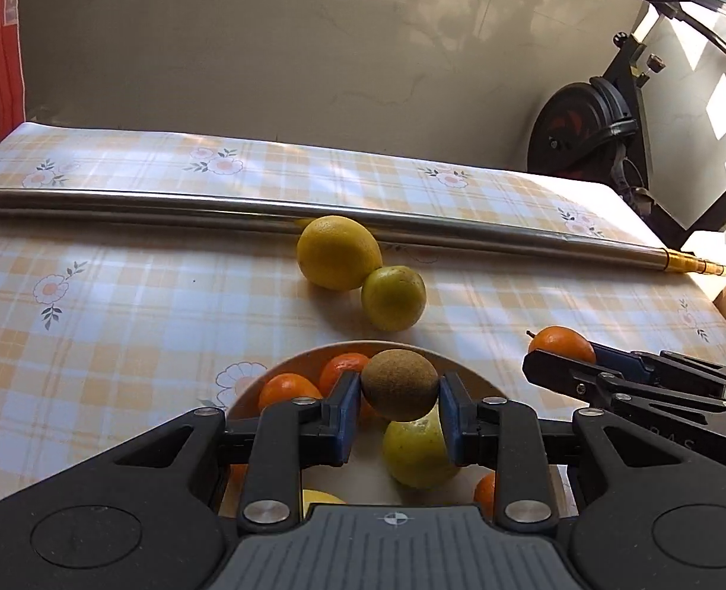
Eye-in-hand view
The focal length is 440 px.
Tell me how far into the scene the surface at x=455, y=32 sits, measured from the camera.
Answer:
1263 millimeters from the camera.
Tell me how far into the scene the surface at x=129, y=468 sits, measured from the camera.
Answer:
69 millimeters from the camera.
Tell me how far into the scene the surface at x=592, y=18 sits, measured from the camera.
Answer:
1224 millimeters from the camera.
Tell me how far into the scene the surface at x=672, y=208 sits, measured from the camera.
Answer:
1101 millimeters from the camera.
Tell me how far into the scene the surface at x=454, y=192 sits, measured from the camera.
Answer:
504 millimeters from the camera.
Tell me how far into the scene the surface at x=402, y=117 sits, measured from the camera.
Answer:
1473 millimeters from the camera.
